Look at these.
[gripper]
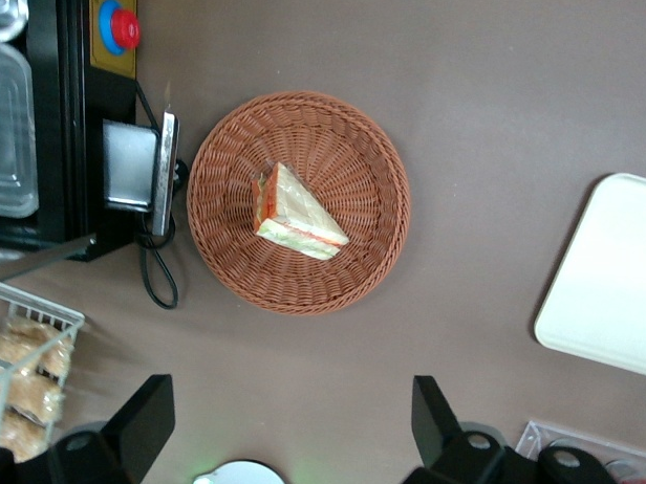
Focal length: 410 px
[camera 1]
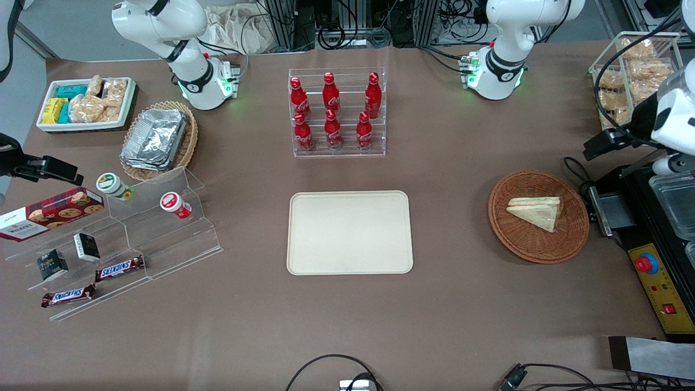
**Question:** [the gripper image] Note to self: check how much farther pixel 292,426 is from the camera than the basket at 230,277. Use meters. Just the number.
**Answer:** 0.105

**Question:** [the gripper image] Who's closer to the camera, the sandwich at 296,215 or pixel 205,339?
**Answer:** sandwich at 296,215

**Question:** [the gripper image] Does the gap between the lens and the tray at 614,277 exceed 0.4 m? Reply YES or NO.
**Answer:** YES

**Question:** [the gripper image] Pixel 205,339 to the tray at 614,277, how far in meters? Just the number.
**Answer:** 0.617

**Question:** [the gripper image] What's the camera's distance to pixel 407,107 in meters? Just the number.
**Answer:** 0.543

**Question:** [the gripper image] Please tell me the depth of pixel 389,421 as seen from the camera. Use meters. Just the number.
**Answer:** 0.656

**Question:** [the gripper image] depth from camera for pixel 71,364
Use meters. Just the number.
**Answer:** 0.675

